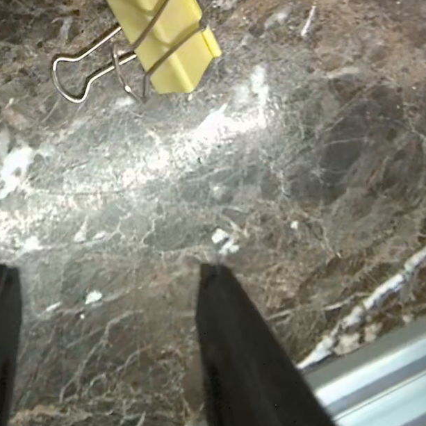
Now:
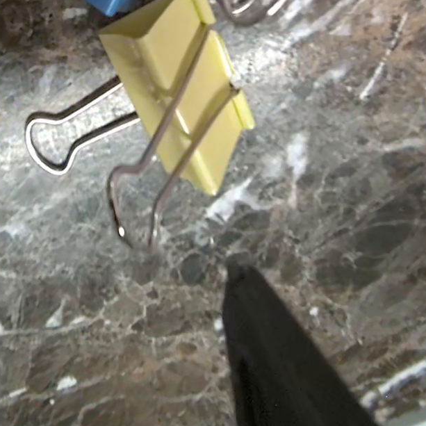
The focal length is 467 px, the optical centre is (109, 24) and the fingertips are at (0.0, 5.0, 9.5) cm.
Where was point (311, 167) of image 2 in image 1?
[272, 93]
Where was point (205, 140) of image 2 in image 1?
[181, 50]
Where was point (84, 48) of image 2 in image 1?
[91, 3]
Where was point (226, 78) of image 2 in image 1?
[196, 18]
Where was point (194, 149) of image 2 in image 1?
[171, 53]
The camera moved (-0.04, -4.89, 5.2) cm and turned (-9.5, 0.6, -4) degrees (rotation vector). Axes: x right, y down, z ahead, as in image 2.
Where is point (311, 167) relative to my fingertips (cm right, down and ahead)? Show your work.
Same point in image 1: (272, 93)
Lens distortion: small
Without the rotation = (272, 93) rotated by (9.5, -0.6, 4) degrees = (262, 26)
Parallax in y = 26 - 167 = -141 px
Pixels from centre = 26 - 24 = 2 px
Depth = (focal length · move down - pixels from centre · move ahead) / parallax = (467 · (-4.89) - 2 · 5.2) / (-141) = (-2283.63 - 10.4) / (-141) = -2294.03 / (-141) = 16.3 cm
Right of the camera ≈ 7.0 cm
Down from the camera ≈ 4.7 cm
Offset = (right, down, depth) - fingertips = (7.0, 4.7, 16.3) - (0.0, 5.0, 9.5) = (7.0, -0.3, 6.8) cm
Between the fingers? no
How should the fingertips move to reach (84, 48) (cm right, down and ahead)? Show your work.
Same point in image 1: (91, 3)
Lens distortion: small
Without the rotation = (91, 3) rotated by (9.5, -0.6, 4) degrees = (90, -77)
Parallax in y = -77 - 48 = -125 px
Pixels from centre = -77 - 24 = -101 px
Depth = (focal length · move down - pixels from centre · move ahead) / parallax = (467 · (-4.89) - (-101) · 5.2) / (-125) = (-2283.63 - (-525.2)) / (-125) = -1758.43 / (-125) = 14.1 cm
Right of the camera = (x - centre x) · depth / focal length = (84 - 109) · 14.1 / 467 = -0.8 cm
Down from the camera = (y - centre y) · depth / focal length = (48 - 24) · 14.1 / 467 = 0.7 cm
Offset = (right, down, depth) - fingertips = (-0.8, 0.7, 14.1) - (0.0, 5.0, 9.5) = (-0.8, -4.3, 4.6) cm
Between the fingers? no
